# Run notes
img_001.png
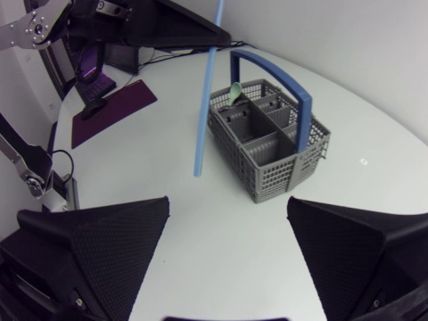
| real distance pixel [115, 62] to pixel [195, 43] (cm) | 107.3 |
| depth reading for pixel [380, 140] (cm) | 40.7 |
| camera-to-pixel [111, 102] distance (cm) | 70.5 |
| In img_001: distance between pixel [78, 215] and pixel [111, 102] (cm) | 78.4 |
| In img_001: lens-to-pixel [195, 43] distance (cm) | 14.7 |
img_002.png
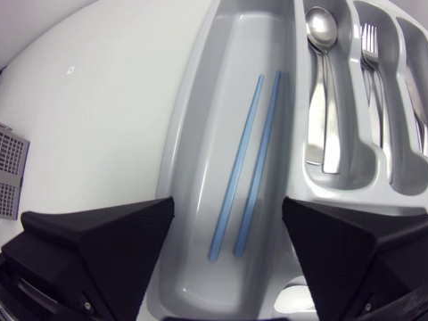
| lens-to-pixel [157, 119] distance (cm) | 19.8 |
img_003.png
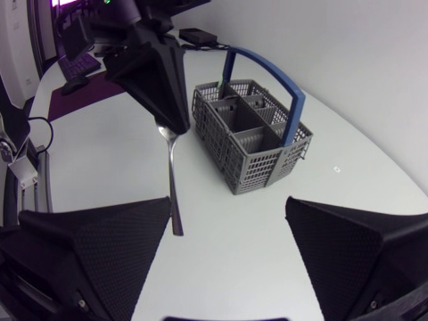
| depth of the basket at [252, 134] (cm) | 34.8 |
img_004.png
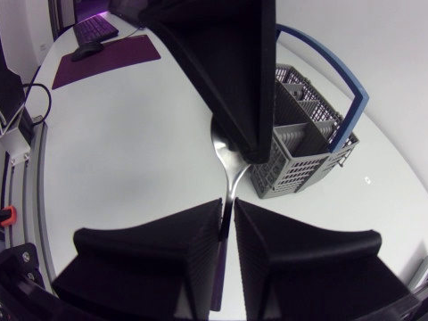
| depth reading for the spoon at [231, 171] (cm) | 10.6 |
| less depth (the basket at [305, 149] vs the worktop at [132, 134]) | basket |
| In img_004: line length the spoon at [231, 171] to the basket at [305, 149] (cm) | 22.1 |
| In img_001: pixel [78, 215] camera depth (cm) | 5.4 |
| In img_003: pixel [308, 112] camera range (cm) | 60.7 |
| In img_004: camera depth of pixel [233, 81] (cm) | 8.5 |
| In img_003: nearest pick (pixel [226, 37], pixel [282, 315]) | pixel [282, 315] |
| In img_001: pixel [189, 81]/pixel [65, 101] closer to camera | pixel [189, 81] |
